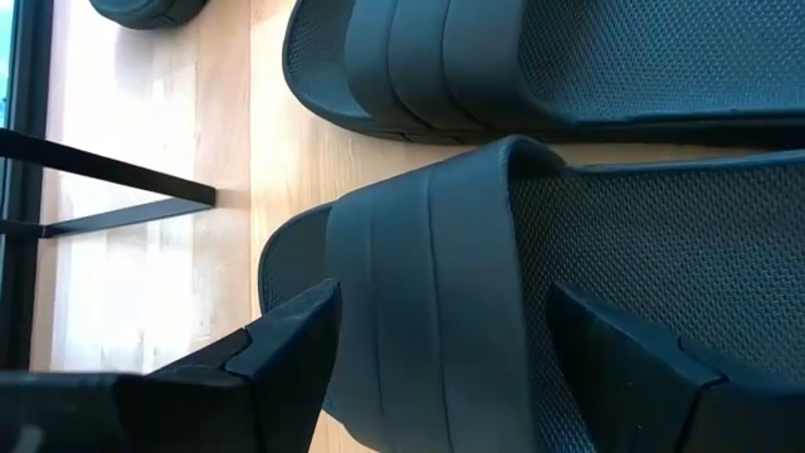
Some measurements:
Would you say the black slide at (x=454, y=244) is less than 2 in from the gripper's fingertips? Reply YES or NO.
YES.
